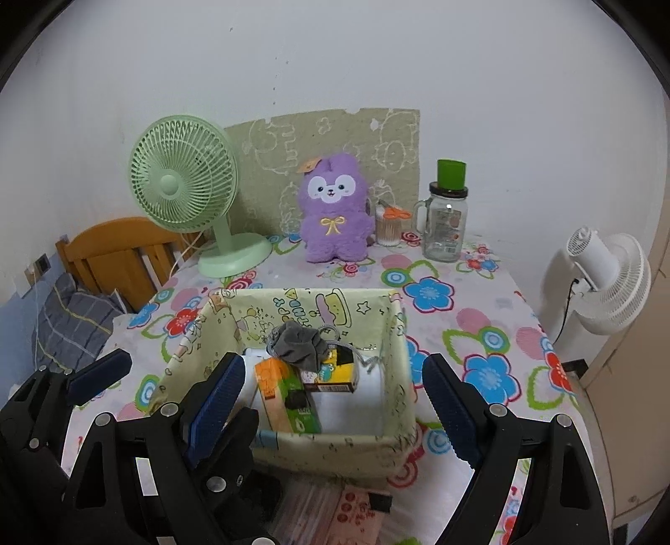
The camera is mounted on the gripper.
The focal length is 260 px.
> How far away from the viewer does the purple plush toy at pixel 335,210 sit (inches)? Return JSON.
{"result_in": 17.8}
> Less than 8 in between the lens and pixel 440,408? Return JSON.
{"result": true}
> Can you tell me which is farther away, the pale yellow fabric box at pixel 335,449 or the green lid at pixel 452,175? Return JSON.
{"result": "green lid"}
> Figure out whether the crumpled grey sock at pixel 300,344 or the cotton swab tub at pixel 390,229 is nearer the camera. Return JSON.
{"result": "crumpled grey sock"}
> For pixel 344,384 and the green desk fan at pixel 189,189, whose distance to the camera is larger? Return JSON.
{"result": "green desk fan at pixel 189,189"}
> how far is it the pale yellow fabric box at pixel 335,449 to the crumpled grey sock at pixel 300,344
Use inches. Return JSON.
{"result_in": 4.3}
